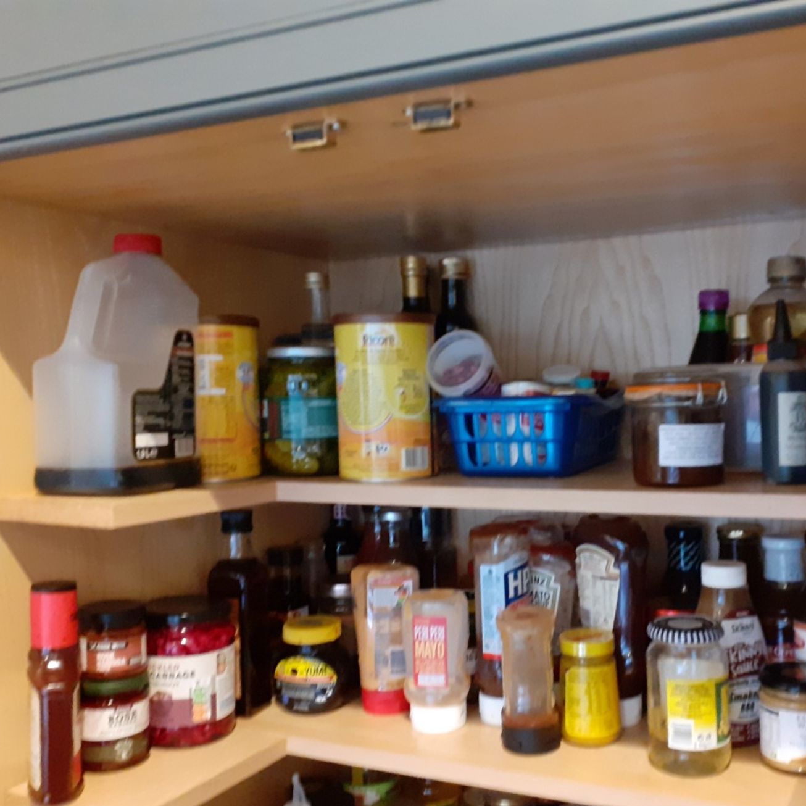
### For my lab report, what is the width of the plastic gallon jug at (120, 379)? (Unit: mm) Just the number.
144

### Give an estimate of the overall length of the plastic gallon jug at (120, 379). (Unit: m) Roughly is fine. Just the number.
0.23

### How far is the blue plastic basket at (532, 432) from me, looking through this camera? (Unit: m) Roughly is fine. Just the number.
1.09

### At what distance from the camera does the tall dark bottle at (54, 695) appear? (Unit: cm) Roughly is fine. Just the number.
99

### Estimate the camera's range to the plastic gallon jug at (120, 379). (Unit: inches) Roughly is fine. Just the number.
41

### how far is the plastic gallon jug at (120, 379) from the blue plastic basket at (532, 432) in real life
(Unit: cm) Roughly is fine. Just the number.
36

